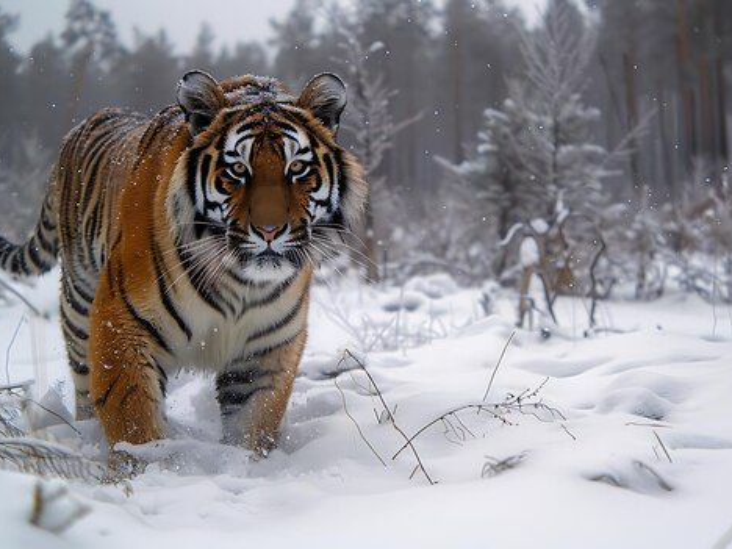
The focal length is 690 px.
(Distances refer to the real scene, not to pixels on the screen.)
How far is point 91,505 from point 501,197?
10.5m

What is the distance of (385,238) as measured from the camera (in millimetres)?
14612

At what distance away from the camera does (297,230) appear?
9.16 feet

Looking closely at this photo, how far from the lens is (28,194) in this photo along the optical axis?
1517 cm

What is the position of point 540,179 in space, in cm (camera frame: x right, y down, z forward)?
(271, -148, 1060)

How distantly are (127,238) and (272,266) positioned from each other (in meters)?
0.68

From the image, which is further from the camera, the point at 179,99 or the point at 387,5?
the point at 387,5

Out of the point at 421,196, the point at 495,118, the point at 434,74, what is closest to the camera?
the point at 495,118

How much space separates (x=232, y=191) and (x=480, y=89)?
41.3 m

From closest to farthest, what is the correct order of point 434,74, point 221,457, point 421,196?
1. point 221,457
2. point 421,196
3. point 434,74

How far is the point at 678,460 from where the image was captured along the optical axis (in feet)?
6.88

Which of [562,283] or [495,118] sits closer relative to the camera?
[562,283]

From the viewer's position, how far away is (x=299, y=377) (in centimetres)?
415

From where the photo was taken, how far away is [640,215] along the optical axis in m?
9.64

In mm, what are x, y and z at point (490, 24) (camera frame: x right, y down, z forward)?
(7180, -14438, 39496)

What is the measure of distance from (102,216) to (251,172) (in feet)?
4.17

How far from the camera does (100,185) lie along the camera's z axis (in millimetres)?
3917

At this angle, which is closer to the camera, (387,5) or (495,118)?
(495,118)

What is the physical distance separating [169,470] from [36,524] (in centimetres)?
121

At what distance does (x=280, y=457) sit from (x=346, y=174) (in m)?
1.27

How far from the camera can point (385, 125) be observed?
467 inches

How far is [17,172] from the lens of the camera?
20666 mm

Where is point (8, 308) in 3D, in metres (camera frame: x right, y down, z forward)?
(-3.72, 0.36, 7.46)
